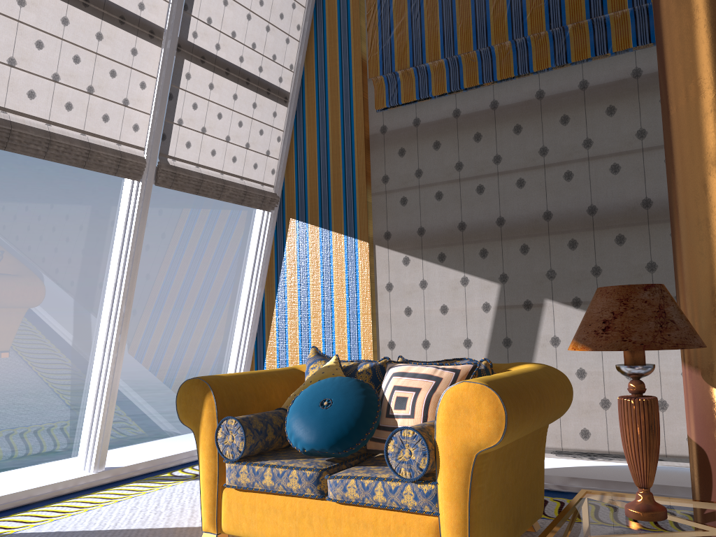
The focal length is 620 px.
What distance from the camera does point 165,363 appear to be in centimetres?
2820

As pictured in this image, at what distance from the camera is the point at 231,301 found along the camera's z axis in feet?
99.8

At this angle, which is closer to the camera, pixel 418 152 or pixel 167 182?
pixel 167 182

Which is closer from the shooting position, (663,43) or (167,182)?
(663,43)

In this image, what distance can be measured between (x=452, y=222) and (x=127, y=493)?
9.92ft

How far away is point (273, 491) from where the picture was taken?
2.90 meters

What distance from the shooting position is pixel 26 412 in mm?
24279

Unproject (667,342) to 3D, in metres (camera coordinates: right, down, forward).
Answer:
(0.93, 0.21, 1.96)

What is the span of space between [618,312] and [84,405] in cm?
2763

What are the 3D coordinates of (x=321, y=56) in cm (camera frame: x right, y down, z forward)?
(-45, -196, 556)

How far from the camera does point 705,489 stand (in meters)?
2.37

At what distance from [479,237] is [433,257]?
0.41 meters

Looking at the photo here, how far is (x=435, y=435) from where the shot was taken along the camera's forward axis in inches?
97.7

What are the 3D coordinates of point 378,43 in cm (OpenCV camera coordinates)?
(6, -192, 512)

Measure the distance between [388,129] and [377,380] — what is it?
261 cm

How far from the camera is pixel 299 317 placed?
5501mm

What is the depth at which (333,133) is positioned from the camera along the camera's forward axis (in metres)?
5.44

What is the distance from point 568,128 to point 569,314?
1328 mm

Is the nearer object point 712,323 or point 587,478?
point 712,323

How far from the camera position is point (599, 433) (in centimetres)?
421

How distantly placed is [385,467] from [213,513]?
0.96 m

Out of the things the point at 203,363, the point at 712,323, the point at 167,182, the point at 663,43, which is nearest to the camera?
the point at 712,323

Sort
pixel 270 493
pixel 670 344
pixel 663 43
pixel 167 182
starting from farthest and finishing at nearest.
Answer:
pixel 167 182
pixel 270 493
pixel 663 43
pixel 670 344
